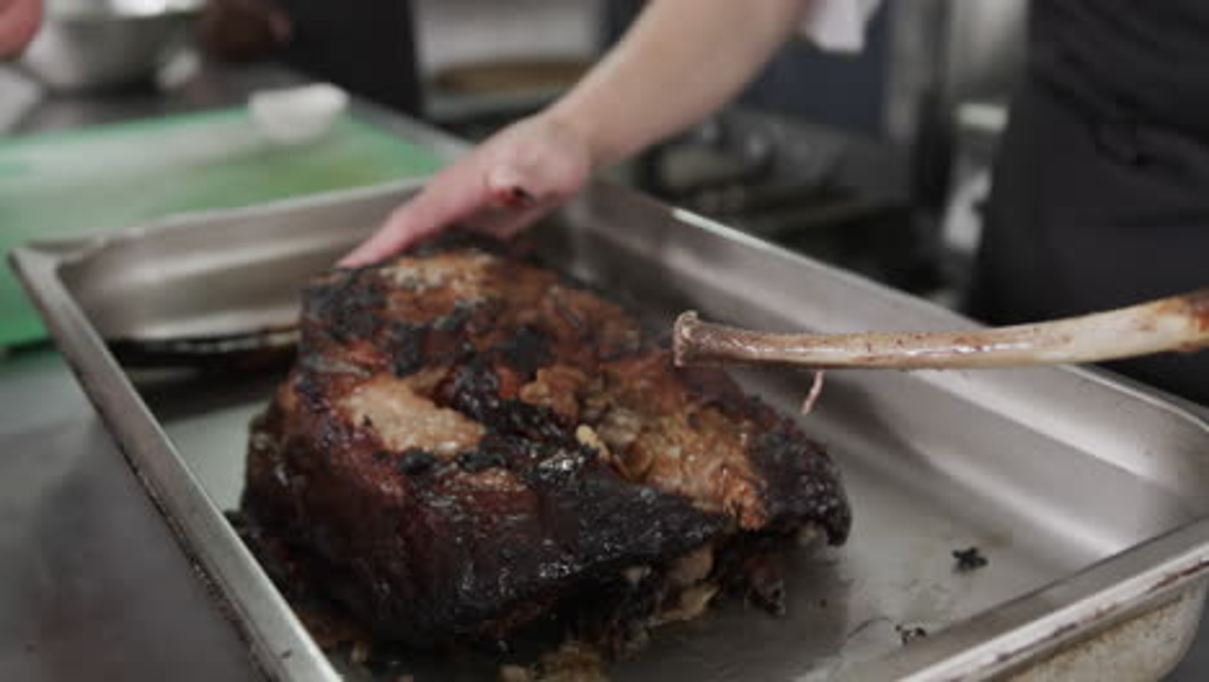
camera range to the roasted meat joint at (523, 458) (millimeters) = 784
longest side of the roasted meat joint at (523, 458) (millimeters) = 270
